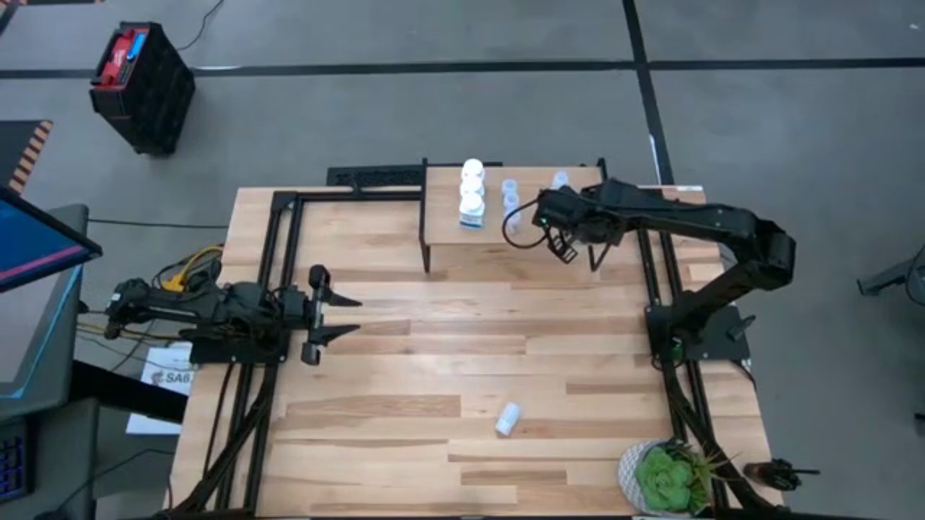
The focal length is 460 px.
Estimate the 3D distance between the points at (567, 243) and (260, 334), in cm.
63.1
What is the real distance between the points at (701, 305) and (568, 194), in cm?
31.9
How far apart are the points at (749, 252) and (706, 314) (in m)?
0.24
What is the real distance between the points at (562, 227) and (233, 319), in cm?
60.5
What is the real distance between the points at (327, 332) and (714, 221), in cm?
66.3
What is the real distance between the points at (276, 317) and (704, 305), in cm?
78.5
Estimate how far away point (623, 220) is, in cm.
70.1
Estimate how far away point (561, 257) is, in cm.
89.9
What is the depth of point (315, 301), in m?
0.87
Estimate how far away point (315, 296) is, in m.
0.87
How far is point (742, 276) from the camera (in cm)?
71.1
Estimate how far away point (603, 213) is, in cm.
70.4
